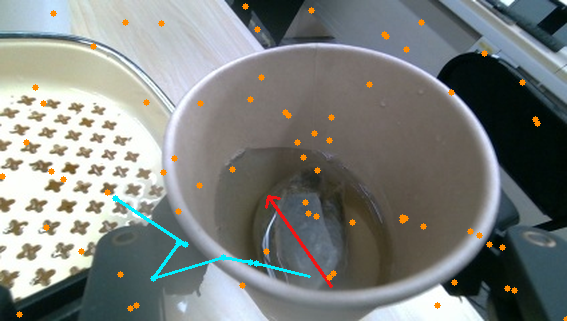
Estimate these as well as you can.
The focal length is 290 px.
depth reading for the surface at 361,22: 1.529 m.
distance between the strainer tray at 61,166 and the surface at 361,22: 1.653 m.
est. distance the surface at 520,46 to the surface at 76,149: 1.408 m.
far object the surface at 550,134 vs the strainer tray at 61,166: The surface at 550,134.
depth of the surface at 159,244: 0.070 m.
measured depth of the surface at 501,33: 1.096 m.
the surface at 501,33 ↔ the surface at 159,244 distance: 1.429 m.
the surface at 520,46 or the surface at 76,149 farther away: The surface at 520,46.
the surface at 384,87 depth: 0.094 m.
